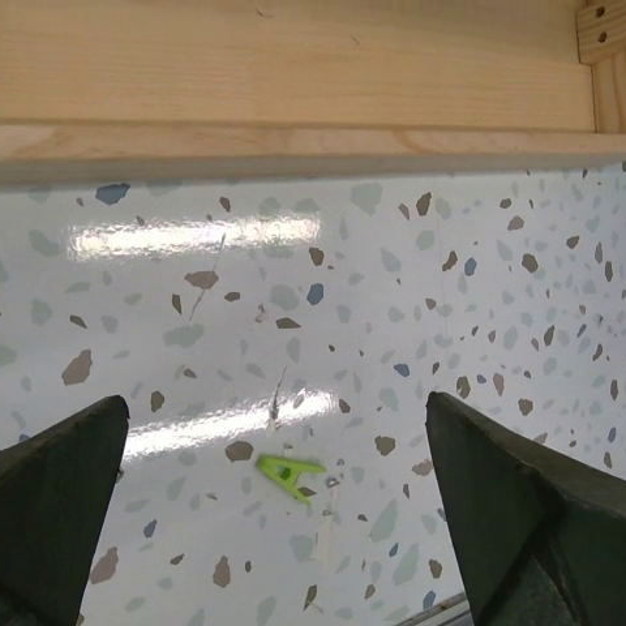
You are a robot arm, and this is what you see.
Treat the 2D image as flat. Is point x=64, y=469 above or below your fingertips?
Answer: below
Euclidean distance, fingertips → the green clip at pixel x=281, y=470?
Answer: about 215 mm
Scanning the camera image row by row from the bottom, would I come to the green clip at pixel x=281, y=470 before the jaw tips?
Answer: yes
